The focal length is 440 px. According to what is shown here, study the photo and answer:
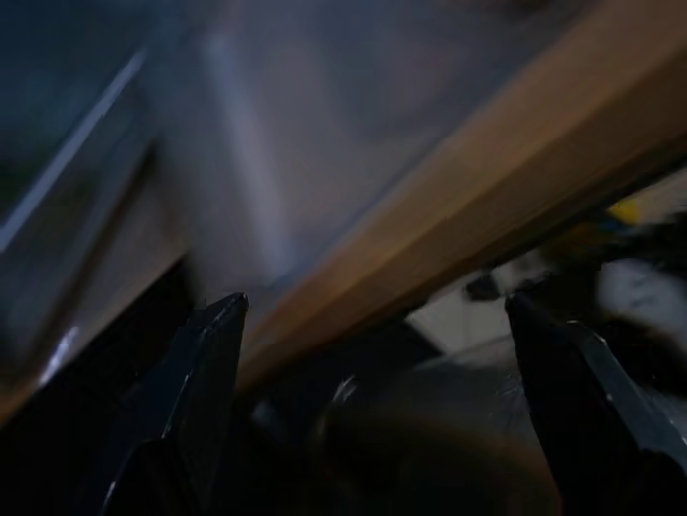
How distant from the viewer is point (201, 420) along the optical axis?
7.5 centimetres

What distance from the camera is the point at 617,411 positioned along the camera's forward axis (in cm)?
6.8

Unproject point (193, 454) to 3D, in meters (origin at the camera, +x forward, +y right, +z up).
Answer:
(0.071, -0.025, -0.032)

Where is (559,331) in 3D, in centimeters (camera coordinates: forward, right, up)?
(8.4, 4.1, -1.5)

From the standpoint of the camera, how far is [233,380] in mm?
97

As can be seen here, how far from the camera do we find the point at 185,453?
0.067 meters

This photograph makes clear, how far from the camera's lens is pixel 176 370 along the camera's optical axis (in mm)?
75

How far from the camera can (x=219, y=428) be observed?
0.278ft

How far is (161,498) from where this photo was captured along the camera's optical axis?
65mm

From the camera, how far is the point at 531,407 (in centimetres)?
9.4

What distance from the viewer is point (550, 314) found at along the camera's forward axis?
0.091 m
